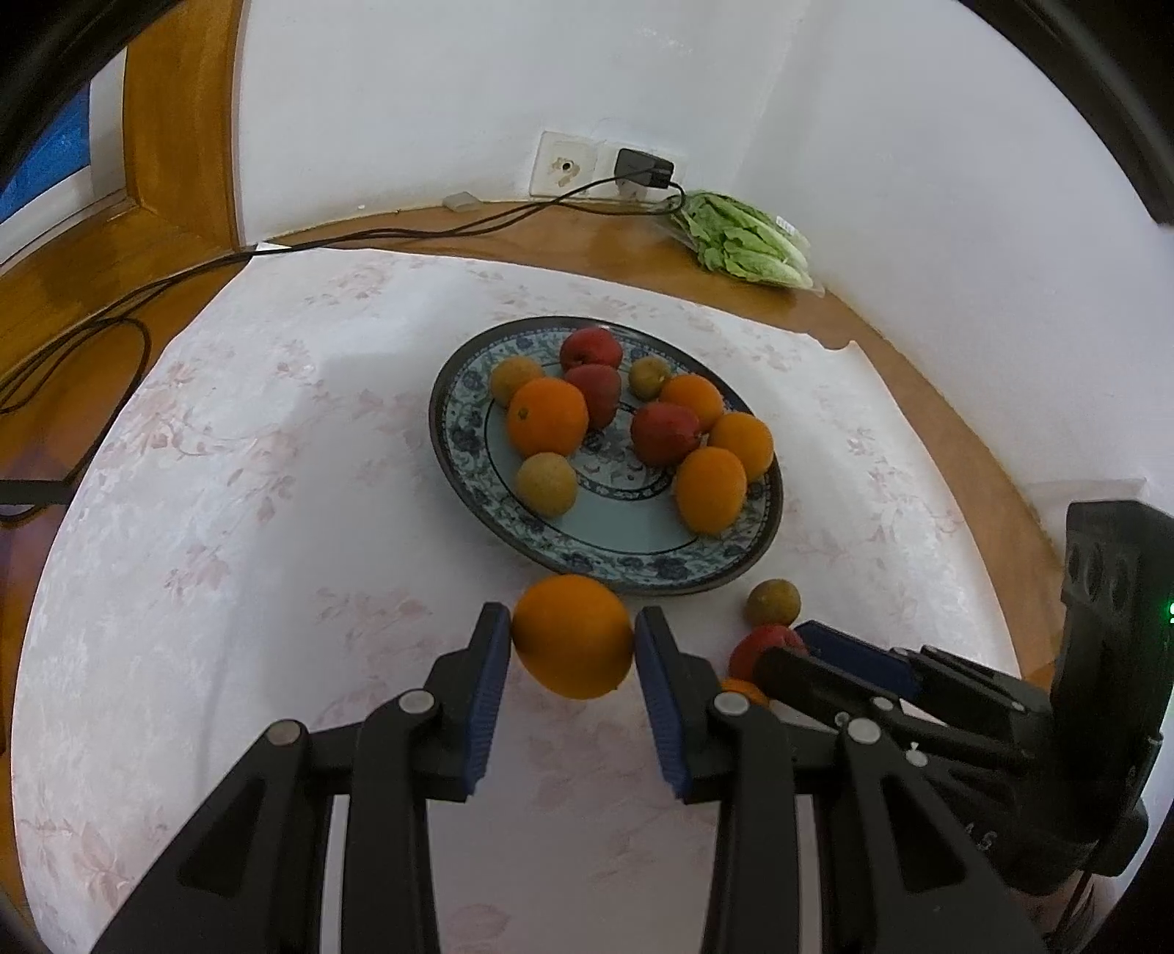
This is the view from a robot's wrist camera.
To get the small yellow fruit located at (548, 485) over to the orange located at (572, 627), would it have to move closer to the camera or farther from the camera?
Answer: Closer.
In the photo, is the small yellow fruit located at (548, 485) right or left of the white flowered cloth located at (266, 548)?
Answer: Right.
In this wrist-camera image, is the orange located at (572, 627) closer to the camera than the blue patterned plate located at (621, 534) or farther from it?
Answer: Closer.
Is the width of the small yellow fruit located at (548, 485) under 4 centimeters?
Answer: Yes.
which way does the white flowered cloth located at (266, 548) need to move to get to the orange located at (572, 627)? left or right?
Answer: Right.
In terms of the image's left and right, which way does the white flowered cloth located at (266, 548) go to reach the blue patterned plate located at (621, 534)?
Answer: Right.
